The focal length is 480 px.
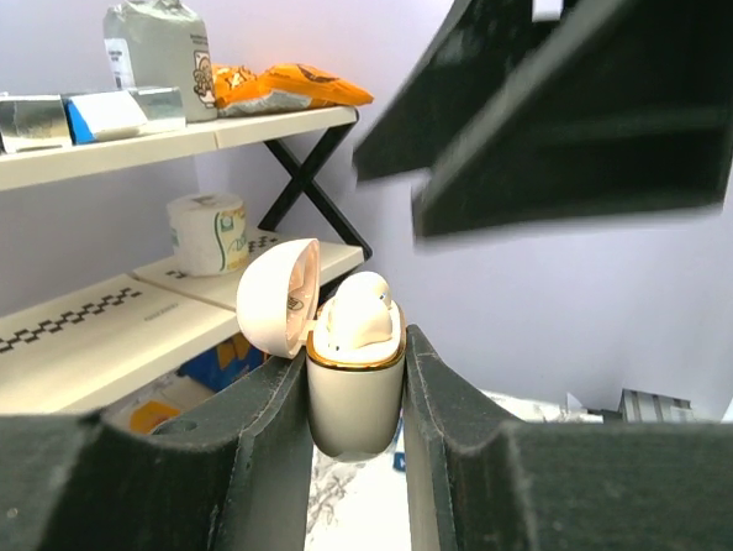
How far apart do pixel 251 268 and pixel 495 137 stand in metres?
0.066

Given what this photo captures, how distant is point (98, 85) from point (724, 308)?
92.6 centimetres

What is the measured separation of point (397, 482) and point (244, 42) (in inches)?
26.51

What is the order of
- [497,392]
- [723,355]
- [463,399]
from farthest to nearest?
1. [497,392]
2. [723,355]
3. [463,399]

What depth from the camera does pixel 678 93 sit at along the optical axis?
0.121 m

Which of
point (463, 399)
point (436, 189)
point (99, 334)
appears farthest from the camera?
point (99, 334)

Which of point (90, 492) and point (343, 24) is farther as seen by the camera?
point (343, 24)

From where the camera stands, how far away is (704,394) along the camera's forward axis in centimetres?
69.1

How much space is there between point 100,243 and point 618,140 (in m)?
0.725

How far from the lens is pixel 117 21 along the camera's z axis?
0.522 metres

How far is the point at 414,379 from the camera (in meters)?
0.100

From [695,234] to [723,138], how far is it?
1.997 feet

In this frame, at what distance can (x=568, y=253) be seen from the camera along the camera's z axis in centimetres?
68.7

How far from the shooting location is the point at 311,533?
55.0 centimetres

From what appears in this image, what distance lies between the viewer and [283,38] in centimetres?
71.9

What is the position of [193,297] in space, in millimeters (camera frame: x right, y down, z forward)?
(-214, 27, 602)

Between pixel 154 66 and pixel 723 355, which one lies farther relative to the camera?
pixel 723 355

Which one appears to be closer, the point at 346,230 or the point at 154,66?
the point at 154,66

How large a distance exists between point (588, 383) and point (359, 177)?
27.55 inches

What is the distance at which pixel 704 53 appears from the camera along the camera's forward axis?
0.372 ft

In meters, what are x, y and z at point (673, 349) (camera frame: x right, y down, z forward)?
(0.446, 0.107, 0.683)

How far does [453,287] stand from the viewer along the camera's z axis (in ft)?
2.530

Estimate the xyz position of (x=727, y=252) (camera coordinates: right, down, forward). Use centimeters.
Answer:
(47.3, -3.0, 61.2)
